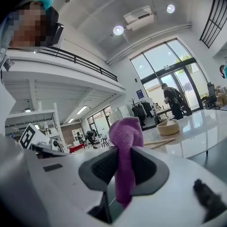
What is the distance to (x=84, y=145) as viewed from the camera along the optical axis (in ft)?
10.940

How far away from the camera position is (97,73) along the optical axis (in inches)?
88.51

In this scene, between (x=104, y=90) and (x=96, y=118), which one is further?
(x=96, y=118)

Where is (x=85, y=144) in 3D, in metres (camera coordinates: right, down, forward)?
(-2.539, 2.723, 5.642)

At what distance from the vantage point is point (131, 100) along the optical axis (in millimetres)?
3563

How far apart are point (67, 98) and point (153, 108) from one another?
3971mm

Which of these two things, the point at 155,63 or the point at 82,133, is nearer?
the point at 155,63

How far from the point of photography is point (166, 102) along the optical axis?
151.3 cm

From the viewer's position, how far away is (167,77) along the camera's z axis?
2.524 m

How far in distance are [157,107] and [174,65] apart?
2.518 m

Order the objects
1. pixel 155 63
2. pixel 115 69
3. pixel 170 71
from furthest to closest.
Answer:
pixel 115 69 > pixel 155 63 > pixel 170 71

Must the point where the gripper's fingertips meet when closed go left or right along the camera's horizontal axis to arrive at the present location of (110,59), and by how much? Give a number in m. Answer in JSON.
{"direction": "left", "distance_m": 0.314}

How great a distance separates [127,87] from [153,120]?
2.370 m

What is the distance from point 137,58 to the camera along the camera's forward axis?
3.351m

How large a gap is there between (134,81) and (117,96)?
1318 mm

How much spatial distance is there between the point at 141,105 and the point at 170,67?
8.693 feet

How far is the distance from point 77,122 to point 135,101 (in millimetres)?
5205

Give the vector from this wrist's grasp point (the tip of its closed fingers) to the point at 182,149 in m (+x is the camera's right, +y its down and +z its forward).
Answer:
(0.357, 0.153, 0.120)

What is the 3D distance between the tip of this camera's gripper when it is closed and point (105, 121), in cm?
514.8

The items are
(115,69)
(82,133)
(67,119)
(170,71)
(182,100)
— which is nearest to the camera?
(182,100)

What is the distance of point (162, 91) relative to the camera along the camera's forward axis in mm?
2801

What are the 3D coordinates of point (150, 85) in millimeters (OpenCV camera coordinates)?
(2016, -1576, 3143)

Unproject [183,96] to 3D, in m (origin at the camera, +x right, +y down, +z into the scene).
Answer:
(3.308, -0.848, 2.115)

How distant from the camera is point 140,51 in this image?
299.7 centimetres

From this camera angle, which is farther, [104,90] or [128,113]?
[128,113]

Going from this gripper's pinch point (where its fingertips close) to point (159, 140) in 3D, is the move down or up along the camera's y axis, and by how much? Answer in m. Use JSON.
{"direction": "down", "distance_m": 0.166}

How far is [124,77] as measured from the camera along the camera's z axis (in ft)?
12.156
